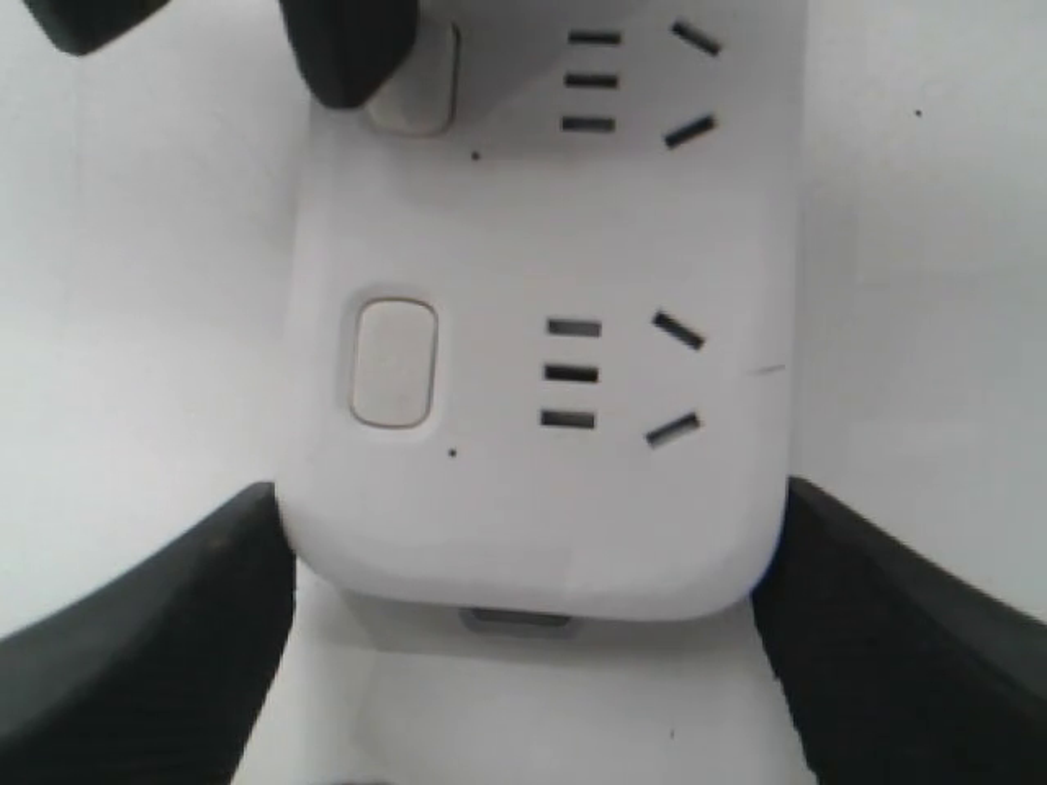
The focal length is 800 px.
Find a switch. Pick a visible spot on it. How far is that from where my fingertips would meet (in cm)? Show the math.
Where the fingertips would meet: at (531, 570), depth ≈ 12.0 cm
Switch: at (398, 327), depth ≈ 11.3 cm
Forward = object depth − fingertip depth = 11.3 − 12.0 = -0.7 cm
Right of the fingertips ≈ -1.9 cm
Down from the fingertips ≈ -3.6 cm
Straight-line distance = √(forward² + right² + down²) = √((-0.7)² + (-1.9)² + (-3.6)²) = 4.1 cm
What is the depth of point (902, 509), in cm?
13.5
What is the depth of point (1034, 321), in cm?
13.6
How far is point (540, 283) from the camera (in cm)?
11.3
